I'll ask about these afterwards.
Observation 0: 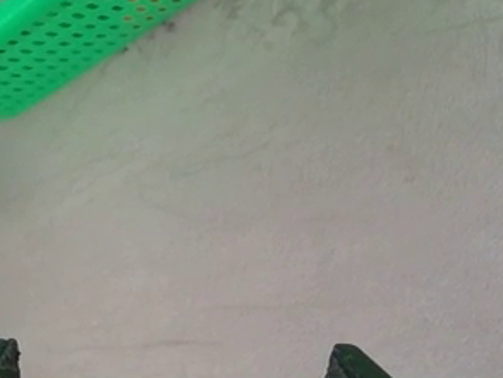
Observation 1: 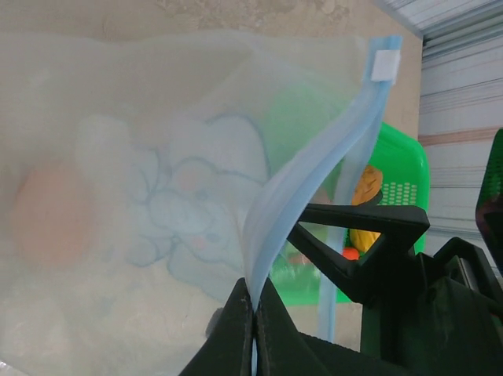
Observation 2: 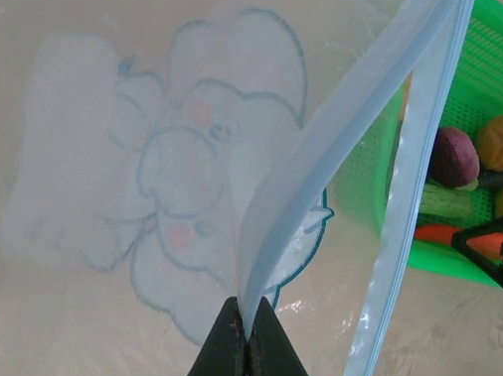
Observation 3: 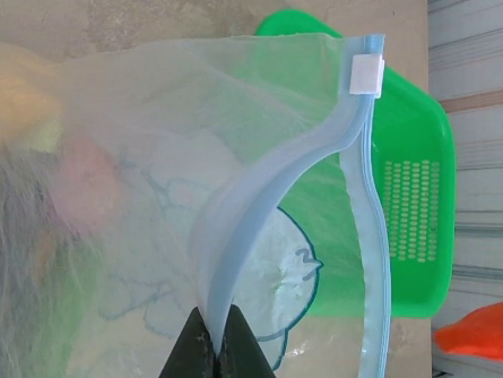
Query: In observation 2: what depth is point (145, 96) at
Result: 32.7 cm.
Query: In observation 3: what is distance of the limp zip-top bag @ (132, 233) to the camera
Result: 35.2 cm.
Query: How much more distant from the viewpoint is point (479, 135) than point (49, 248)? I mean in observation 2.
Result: 15.8 cm.
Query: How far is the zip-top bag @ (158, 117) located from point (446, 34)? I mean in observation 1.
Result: 75.0 cm.
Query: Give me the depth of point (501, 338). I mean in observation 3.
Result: 16.8 cm.
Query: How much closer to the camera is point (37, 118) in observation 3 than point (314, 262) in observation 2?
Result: 7.5 cm.
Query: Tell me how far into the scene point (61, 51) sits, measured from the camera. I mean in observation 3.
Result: 33.7 cm.
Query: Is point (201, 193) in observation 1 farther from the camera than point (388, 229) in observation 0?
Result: Yes.
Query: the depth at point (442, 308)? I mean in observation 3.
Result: 82.4 cm.
